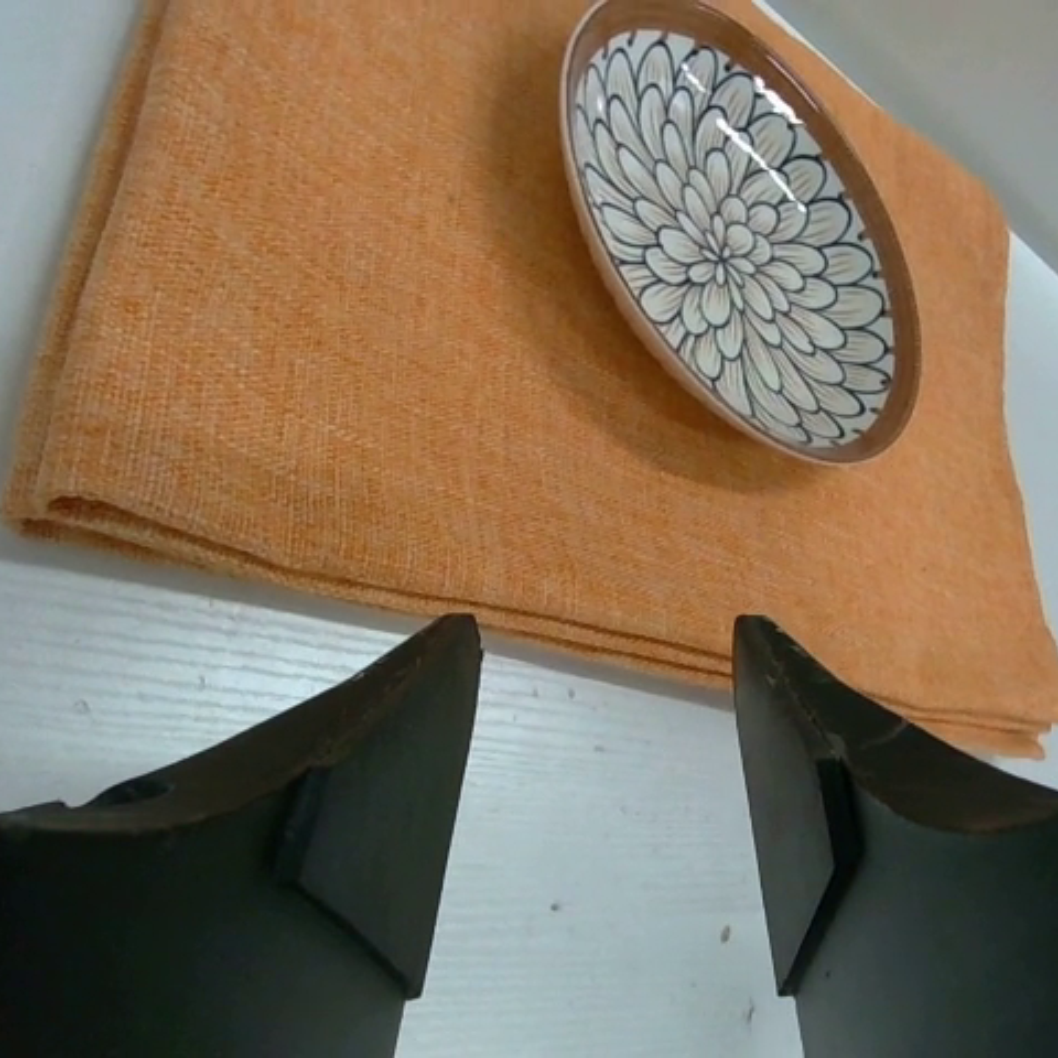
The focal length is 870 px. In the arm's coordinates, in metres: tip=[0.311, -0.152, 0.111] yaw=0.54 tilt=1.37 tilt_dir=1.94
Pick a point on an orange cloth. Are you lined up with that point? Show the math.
Orange cloth: pixel (340, 364)
Where the gripper would land if lowered vertically: (366, 731)
Error right in the picture ≈ -0.027 m
Error up in the picture ≈ 0.094 m
Picture right, in the arm's axes = (cos(yaw), sin(yaw)) = (cos(0.54), sin(0.54)) = (0.858, 0.514)
Picture up, in the arm's axes = (-sin(yaw), cos(yaw)) = (-0.514, 0.858)
Move = error right × picture right + error up × picture up = -0.027 × (0.858, 0.514) + 0.094 × (-0.514, 0.858) = (-0.071, 0.067) m
Goal = tip + move = (0.311, -0.152) + (-0.071, 0.067) = (0.240, -0.085) m
Distance to move = √((-0.071)² + 0.067²) = 0.098 m
Lined up (within 0.02 m)? 0.098 ≥ 0.02, so no
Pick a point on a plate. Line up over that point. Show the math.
Plate: pixel (737, 221)
Where the gripper would land if lowered vertically: (366, 731)
Error right in the picture ≈ 0.129 m
Error up in the picture ≈ 0.239 m
Picture right, in the arm's axes = (cos(yaw), sin(yaw)) = (cos(0.54), sin(0.54)) = (0.858, 0.514)
Picture up, in the arm's axes = (-sin(yaw), cos(yaw)) = (-0.514, 0.858)
Move = error right × picture right + error up × picture up = 0.129 × (0.858, 0.514) + 0.239 × (-0.514, 0.858) = (-0.012, 0.271) m
Goal = tip + move = (0.311, -0.152) + (-0.012, 0.271) = (0.299, 0.119) m
Distance to move = √((-0.012)² + 0.271²) = 0.271 m
Lined up to begin with (within 0.02 m)? 0.271 ≥ 0.02, so no
